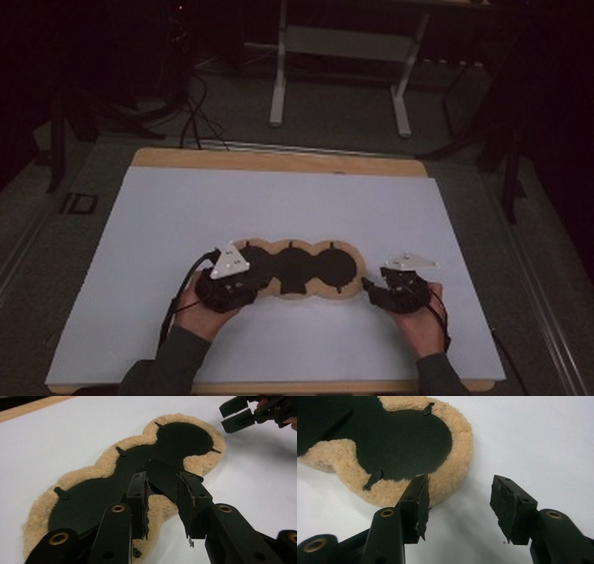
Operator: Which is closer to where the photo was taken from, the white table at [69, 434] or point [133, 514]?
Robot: point [133, 514]
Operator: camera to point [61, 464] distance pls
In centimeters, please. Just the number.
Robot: 22.6
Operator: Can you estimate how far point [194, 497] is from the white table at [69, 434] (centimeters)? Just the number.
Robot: 26.8
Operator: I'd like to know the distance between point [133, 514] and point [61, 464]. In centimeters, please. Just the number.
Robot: 19.7
